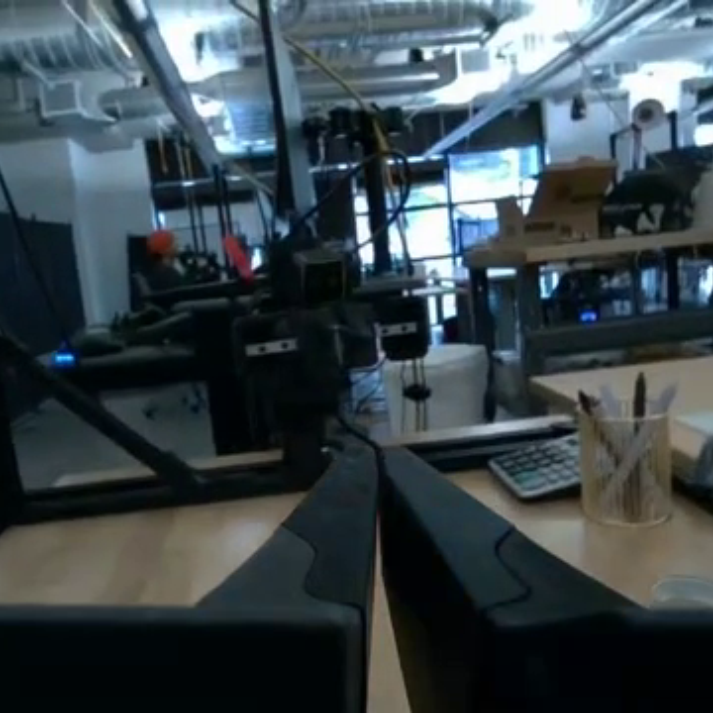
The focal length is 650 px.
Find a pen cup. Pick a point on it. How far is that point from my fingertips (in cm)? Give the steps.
Where the fingertips would meet: pixel (374, 468), depth ≈ 10.9 cm
Pen cup: pixel (624, 466), depth ≈ 58.0 cm
Ahead = object depth - fingertip depth = 58.0 - 10.9 = 47.1 cm
Right of the fingertips ≈ 27.3 cm
Down from the fingertips ≈ 7.9 cm
Total distance = √(ahead² + right² + down²) = √(47.1² + 27.3² + 7.9²) = 55.0 cm
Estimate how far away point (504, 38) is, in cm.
517.1
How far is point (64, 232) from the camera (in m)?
5.538
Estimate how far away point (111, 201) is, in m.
5.664
